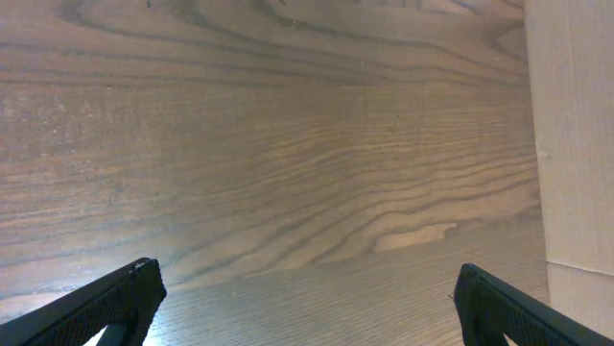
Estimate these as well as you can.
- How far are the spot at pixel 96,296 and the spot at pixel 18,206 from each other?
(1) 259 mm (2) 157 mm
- (1)
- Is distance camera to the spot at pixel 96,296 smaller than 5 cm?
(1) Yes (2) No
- (2)
